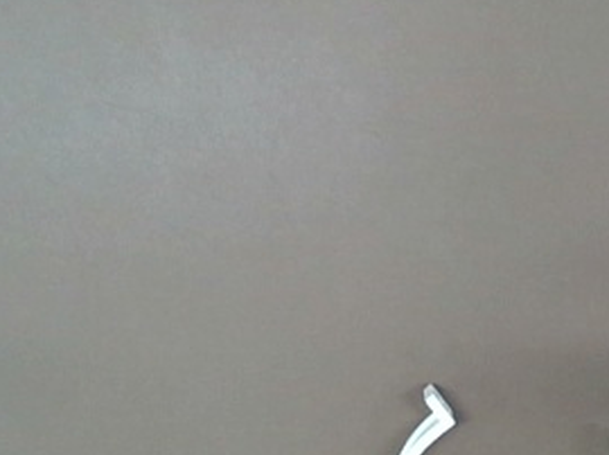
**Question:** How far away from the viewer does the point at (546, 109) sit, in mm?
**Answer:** Depth: 573 mm.

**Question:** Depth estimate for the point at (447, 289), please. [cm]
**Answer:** About 59.3 cm.

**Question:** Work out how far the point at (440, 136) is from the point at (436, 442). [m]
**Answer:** Around 0.212 m, point to point.

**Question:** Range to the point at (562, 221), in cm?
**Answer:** Estimated at 57.6 cm.

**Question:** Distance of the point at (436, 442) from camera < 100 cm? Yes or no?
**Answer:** Yes

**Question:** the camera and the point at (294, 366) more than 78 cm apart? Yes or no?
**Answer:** No

